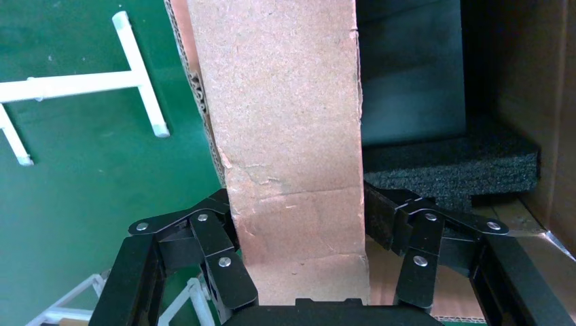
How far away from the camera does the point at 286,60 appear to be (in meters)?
0.100

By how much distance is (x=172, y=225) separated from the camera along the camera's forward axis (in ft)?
0.378

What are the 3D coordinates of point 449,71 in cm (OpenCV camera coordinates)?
(17.2, -10.2, 31.4)

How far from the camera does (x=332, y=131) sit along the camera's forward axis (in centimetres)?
10.8

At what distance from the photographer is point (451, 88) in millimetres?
320

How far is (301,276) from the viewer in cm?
12.5

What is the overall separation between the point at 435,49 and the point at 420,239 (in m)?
0.276

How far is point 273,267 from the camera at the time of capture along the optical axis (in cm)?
12.4

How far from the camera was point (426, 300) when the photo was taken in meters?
0.076

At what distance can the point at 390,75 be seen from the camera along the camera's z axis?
33.0 cm

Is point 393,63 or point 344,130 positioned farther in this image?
point 393,63

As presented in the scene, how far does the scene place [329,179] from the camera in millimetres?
113

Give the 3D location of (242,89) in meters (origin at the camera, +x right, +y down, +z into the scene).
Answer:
(-0.016, -0.027, 0.103)

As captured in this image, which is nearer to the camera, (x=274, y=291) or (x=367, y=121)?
(x=274, y=291)

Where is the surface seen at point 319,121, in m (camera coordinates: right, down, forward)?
(0.011, -0.016, 0.107)

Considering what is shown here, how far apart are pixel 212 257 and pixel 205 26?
75mm

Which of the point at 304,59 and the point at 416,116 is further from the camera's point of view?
the point at 416,116

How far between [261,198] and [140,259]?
0.046 meters

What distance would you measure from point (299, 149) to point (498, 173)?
26.9cm
